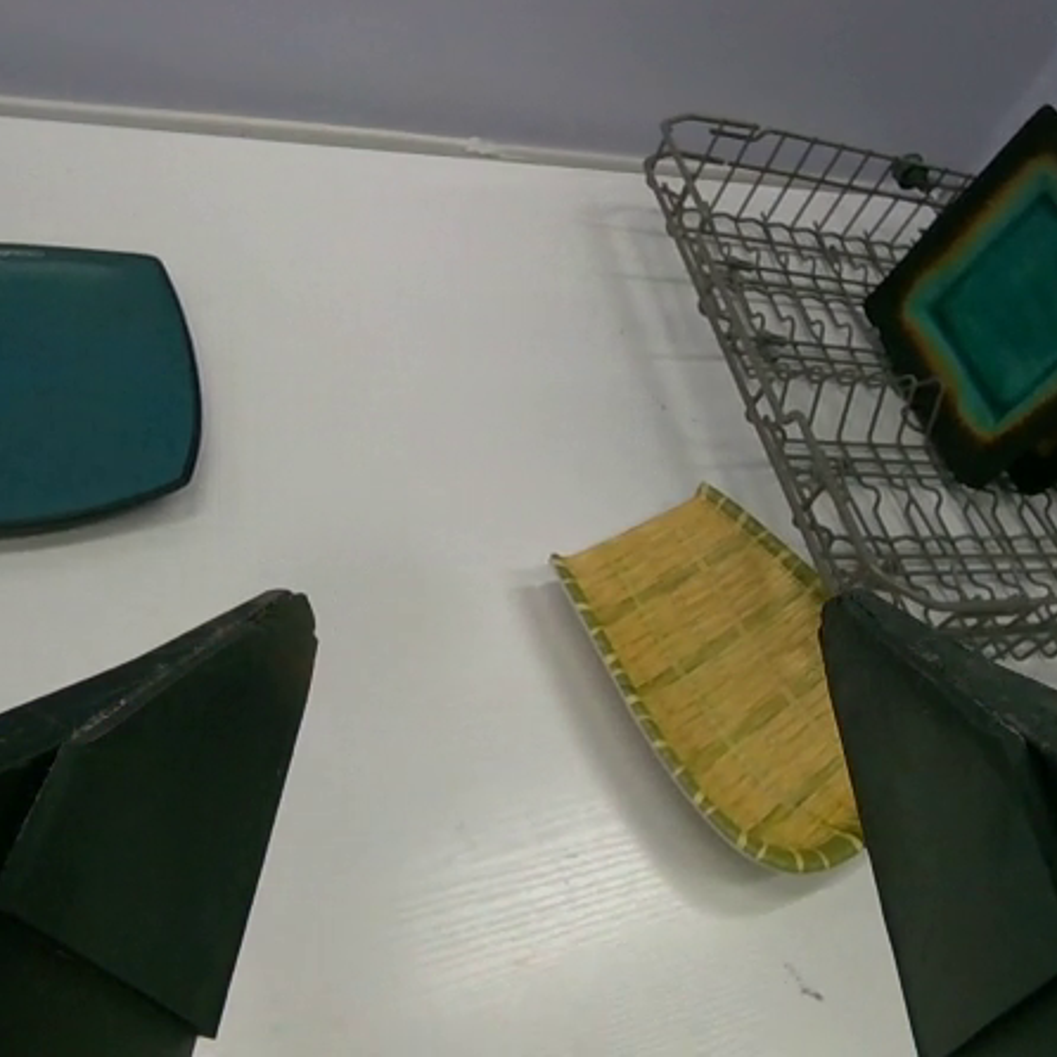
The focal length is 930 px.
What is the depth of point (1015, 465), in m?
0.709
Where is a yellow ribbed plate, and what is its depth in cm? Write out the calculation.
Position in the image: (695, 605)
Endpoints: (656, 518), (840, 861)
Span in pixels = √((840 − 656)² + (861 − 518)²) = 389 px
True span ≈ 20.6 cm
Depth = focal length × true span / span in pixels = 930 × 20.6 / 389 = 49.2 cm
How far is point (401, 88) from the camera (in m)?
0.712
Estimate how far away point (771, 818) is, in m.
0.458
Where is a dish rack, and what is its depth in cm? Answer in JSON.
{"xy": [790, 226], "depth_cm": 83.1}
